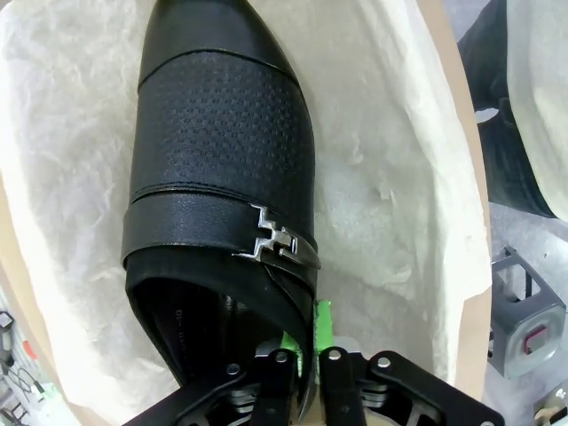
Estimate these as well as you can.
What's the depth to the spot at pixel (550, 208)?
0.305 m
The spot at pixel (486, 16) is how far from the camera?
0.313 m
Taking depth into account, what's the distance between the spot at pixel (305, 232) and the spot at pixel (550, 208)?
0.372 m
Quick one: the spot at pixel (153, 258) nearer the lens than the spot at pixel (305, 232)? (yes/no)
yes
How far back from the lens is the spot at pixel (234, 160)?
0.114 m
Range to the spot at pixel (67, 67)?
0.154 m
